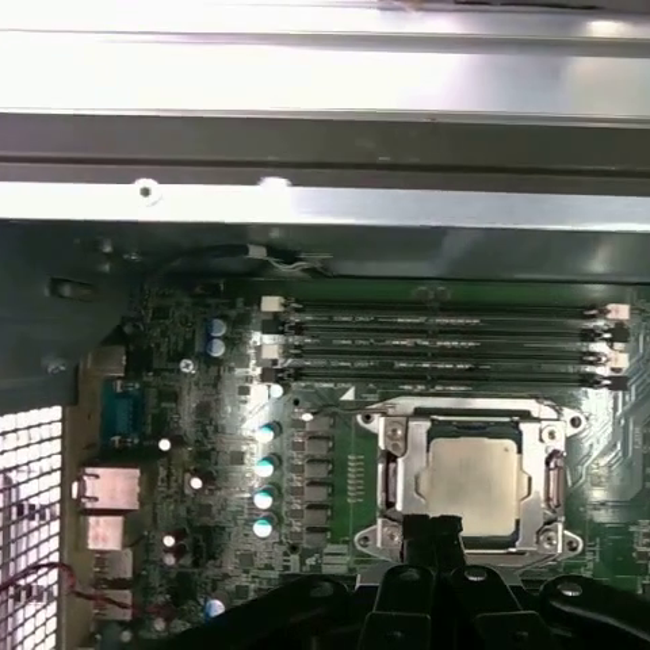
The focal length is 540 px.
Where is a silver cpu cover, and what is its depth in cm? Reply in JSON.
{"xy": [477, 459], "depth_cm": 23.5}
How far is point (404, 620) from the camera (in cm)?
9.4
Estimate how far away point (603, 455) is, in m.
0.24
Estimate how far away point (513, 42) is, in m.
0.27
